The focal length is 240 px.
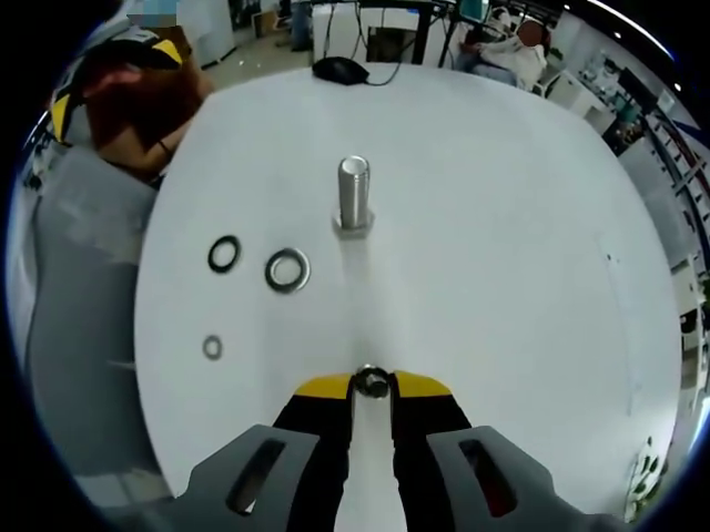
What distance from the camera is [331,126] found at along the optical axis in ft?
0.793

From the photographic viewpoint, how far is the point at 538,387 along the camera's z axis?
5.60 inches

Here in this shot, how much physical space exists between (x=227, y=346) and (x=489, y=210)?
261 mm

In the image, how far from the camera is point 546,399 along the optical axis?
0.450ft

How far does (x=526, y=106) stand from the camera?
1.085 ft

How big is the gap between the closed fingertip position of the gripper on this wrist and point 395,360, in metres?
0.033

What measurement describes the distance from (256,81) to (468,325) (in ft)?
1.698

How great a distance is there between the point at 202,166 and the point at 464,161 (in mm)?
311

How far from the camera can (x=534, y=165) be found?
0.795 feet

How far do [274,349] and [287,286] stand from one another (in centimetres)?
4.8

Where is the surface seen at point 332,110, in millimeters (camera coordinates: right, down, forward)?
(-41, -210, 257)

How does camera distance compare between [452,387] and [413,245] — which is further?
[413,245]

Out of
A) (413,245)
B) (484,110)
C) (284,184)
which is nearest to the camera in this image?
(413,245)

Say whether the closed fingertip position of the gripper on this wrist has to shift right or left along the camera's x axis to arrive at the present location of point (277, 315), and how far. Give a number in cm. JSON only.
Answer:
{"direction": "left", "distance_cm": 6.6}

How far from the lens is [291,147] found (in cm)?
22.6

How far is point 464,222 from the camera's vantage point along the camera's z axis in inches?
7.74

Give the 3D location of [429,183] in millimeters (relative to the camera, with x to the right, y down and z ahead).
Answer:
(64, -84, 212)

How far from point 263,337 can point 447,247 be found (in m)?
0.160

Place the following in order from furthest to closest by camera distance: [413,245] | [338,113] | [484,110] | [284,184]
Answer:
[484,110] > [338,113] > [284,184] > [413,245]

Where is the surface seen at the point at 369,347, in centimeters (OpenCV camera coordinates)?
(0.5, 5.3, 15.6)

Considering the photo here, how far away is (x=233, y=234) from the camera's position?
18.5 centimetres

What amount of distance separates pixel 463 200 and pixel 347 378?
190 millimetres

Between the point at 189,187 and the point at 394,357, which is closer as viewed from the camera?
the point at 394,357

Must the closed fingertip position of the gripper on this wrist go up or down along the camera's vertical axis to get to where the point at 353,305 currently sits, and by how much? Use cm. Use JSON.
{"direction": "up", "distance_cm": 3.7}

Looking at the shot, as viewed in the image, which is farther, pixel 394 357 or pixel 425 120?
pixel 425 120

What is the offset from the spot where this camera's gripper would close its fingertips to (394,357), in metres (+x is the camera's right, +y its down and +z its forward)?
(0.017, -0.002, 0.028)

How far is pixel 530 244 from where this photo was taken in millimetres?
193
